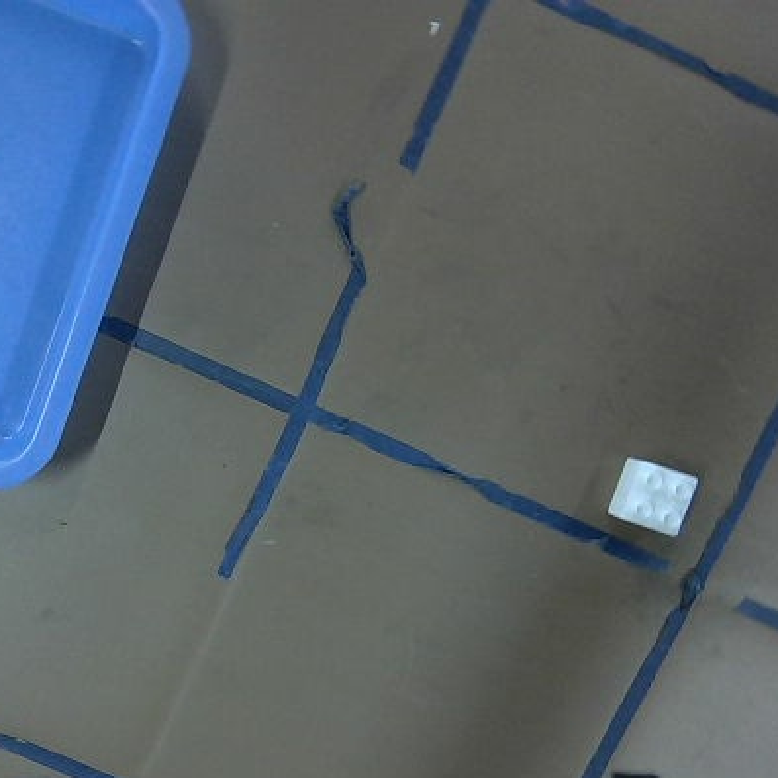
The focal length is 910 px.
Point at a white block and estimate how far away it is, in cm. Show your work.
Pixel: (653, 494)
Endpoints: (618, 485), (687, 508)
Apparent span = √((687 - 618)² + (508 - 485)²) = 73 px
Actual span ≈ 3.6 cm
Distance = focal length · actual span / apparent span = 910 · 3.6 / 73 = 44.9 cm
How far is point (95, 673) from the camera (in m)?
0.507
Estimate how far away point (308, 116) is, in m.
0.464
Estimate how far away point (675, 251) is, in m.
0.474
